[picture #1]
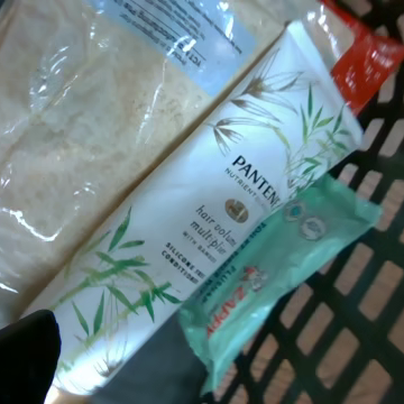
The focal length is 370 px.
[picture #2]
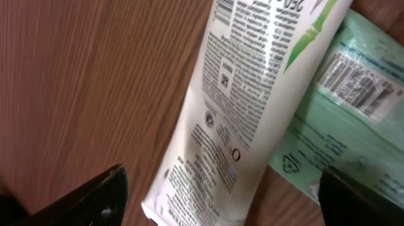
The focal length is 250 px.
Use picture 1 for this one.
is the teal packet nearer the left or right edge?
right
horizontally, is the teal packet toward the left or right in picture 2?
right
